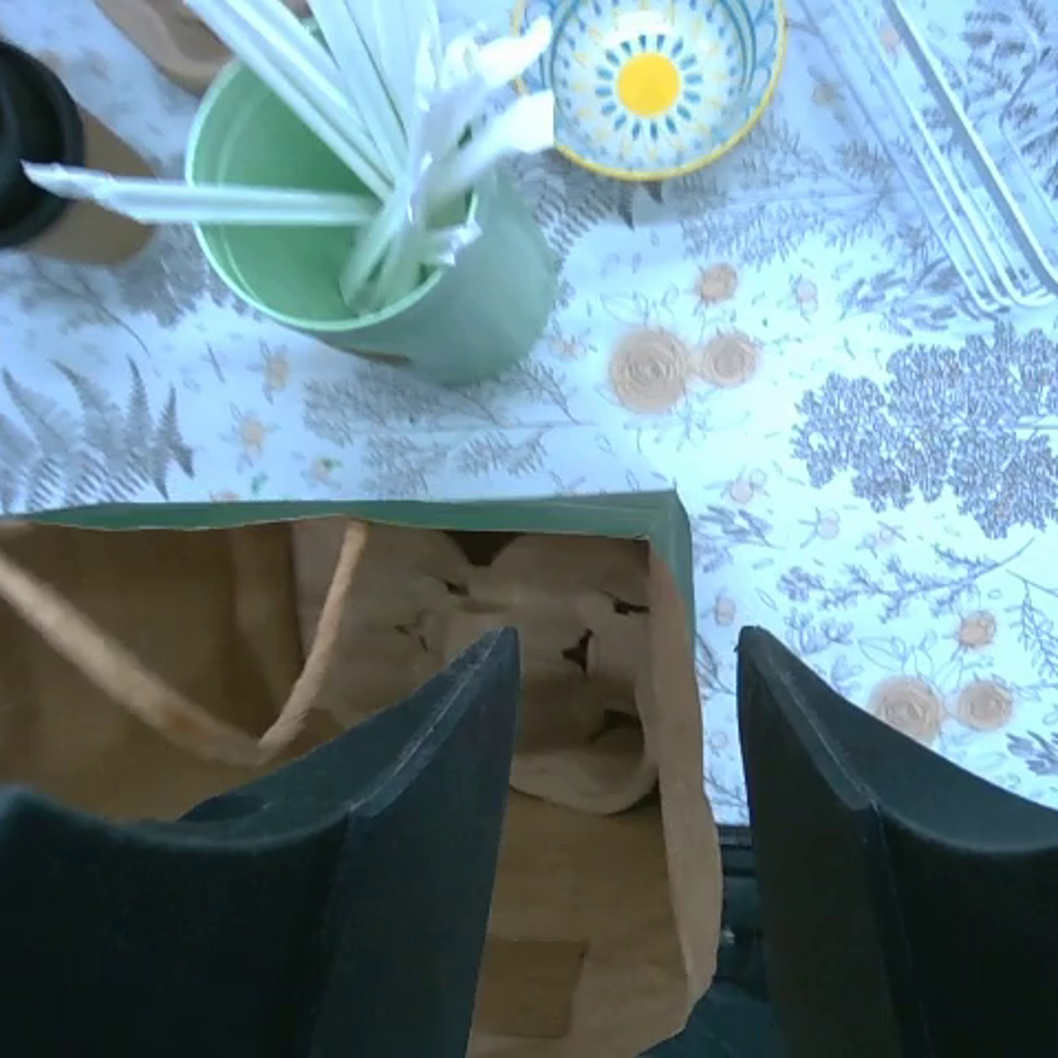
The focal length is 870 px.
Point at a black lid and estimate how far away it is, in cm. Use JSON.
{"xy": [3, 111], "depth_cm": 34.9}
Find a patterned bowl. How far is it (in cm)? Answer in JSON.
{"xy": [664, 82], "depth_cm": 42.6}
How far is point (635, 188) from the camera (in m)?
0.44
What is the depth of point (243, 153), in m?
0.31
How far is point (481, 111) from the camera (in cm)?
27.3
